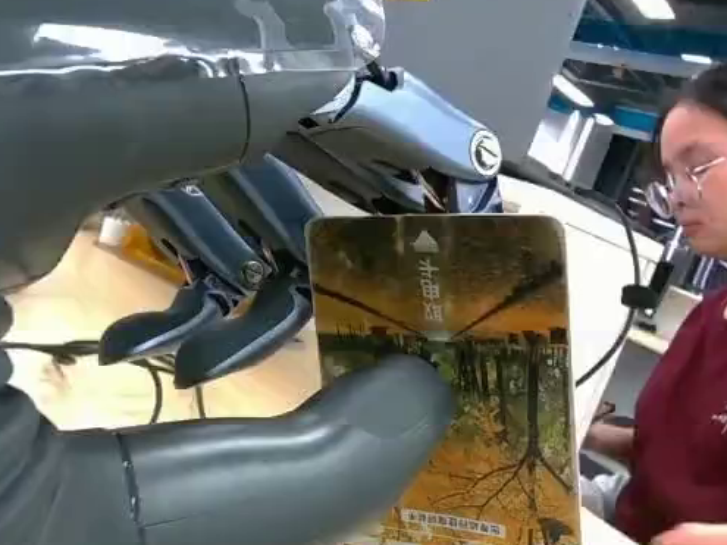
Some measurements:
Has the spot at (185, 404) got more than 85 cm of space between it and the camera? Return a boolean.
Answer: False
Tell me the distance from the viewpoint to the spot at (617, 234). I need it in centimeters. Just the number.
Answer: 43.0
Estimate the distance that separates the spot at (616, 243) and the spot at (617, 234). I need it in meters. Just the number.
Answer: 0.007
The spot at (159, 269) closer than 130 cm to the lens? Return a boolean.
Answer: True
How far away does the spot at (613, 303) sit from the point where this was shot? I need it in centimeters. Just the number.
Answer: 45.9
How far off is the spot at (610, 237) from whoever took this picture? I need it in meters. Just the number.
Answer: 0.427
